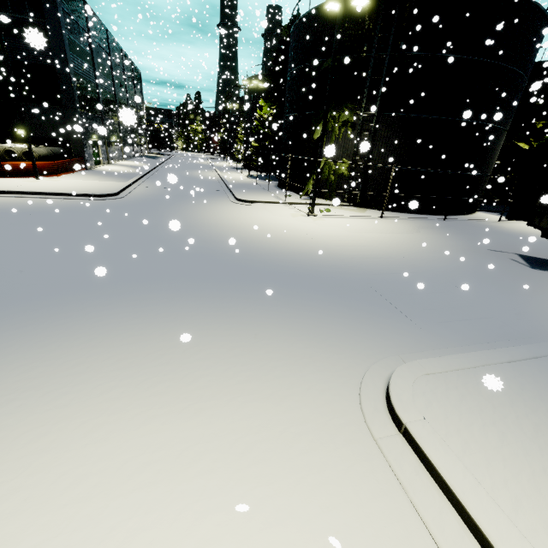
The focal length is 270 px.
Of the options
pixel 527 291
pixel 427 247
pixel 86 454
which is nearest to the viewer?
pixel 86 454

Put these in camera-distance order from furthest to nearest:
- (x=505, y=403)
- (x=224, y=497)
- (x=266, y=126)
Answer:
(x=266, y=126) > (x=505, y=403) > (x=224, y=497)

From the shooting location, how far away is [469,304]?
305 inches

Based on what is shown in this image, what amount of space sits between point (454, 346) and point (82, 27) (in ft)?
132

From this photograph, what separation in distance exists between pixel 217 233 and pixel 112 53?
42.0 metres

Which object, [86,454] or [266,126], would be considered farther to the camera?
[266,126]

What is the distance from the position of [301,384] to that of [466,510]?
7.82 ft

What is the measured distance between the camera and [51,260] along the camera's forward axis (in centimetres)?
802

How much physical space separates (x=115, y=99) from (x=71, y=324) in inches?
1725

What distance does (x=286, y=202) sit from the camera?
1889 centimetres

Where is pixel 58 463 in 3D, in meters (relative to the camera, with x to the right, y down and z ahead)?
(-2.49, 2.19, 3.17)

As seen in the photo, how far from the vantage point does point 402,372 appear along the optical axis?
4.59 meters

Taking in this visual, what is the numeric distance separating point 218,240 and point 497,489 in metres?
10.0

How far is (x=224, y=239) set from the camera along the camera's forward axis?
36.7ft

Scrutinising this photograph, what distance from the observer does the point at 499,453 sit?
3.47 metres

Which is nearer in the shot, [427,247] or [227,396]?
[227,396]

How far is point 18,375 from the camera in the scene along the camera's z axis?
4.24 metres

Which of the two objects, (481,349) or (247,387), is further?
(481,349)

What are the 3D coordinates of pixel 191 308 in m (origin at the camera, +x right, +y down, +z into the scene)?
(-1.91, 0.80, 6.34)

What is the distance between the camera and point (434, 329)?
254 inches

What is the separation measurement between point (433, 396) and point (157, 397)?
4.19 meters

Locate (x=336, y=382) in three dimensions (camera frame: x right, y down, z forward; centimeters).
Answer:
(107, 184, 466)

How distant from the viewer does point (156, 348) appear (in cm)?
506
